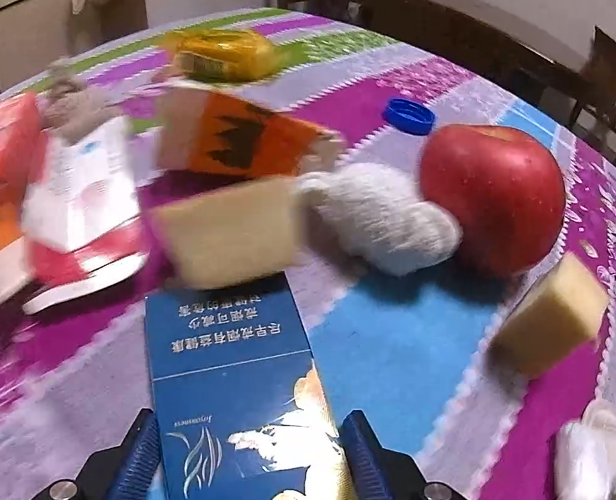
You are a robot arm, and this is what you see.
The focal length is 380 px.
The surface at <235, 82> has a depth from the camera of 31.3 cm.
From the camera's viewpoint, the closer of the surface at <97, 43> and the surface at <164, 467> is the surface at <164, 467>.
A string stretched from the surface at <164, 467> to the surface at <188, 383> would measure 3.1 cm.
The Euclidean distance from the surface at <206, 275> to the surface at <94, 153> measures 13.0 cm.
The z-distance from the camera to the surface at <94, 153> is 19.9 cm.
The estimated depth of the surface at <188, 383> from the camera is 12.0 cm.
